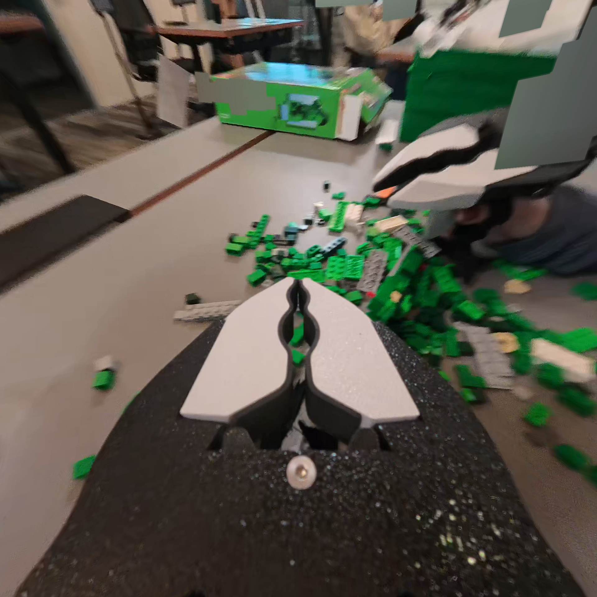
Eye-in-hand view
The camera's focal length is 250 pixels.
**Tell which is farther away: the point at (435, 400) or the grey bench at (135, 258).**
grey bench at (135, 258)

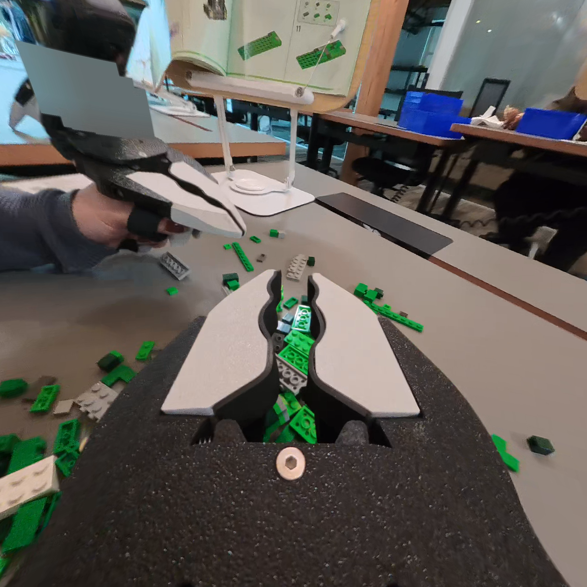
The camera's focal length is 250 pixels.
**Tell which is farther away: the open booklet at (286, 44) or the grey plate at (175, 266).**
open booklet

